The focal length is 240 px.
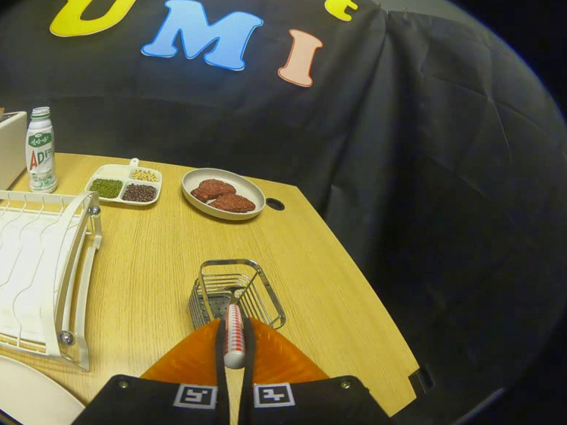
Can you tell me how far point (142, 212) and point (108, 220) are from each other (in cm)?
7.2

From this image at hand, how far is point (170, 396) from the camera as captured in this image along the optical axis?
1.89 inches

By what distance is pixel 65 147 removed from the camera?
52.3 centimetres

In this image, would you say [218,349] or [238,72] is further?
[238,72]

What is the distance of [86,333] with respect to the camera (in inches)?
6.85

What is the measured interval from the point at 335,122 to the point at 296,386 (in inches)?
42.48

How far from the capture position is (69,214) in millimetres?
162

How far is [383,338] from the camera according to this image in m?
0.347

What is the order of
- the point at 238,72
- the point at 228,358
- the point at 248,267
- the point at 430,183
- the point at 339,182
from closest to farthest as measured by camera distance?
the point at 228,358, the point at 248,267, the point at 238,72, the point at 430,183, the point at 339,182

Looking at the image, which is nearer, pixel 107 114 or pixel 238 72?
pixel 107 114

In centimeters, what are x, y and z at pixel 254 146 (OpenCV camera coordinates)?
(-10.4, -28.9, 88.4)

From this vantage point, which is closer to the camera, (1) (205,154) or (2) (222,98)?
(2) (222,98)

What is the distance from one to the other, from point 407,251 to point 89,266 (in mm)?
989

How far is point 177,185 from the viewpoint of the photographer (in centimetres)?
53.4

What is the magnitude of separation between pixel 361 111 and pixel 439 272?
82.4 centimetres

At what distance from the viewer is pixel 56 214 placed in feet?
0.863

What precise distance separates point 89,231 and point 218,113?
63.8 centimetres

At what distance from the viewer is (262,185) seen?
74.8cm

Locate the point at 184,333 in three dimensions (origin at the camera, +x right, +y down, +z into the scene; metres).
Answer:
(-0.117, 0.172, 0.243)

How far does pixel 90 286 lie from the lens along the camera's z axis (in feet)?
0.763

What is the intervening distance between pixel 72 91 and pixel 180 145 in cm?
46.2

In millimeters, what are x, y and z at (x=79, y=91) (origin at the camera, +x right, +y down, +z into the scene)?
(-594, -463, 444)

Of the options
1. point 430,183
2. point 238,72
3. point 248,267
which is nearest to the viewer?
point 248,267
